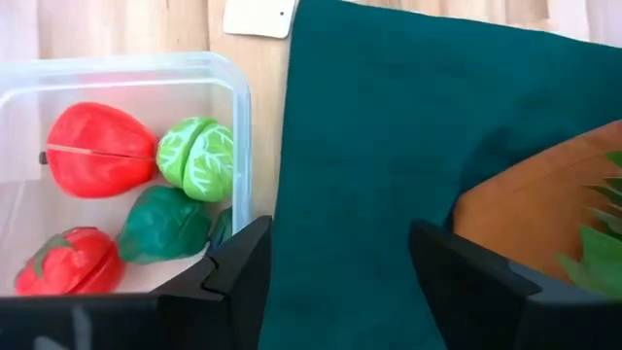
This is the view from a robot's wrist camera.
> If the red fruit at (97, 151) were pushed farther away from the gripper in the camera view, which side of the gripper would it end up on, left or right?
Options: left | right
left
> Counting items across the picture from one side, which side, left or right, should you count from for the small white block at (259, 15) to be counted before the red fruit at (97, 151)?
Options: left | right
right
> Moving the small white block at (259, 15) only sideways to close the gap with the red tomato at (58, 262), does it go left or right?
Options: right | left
left
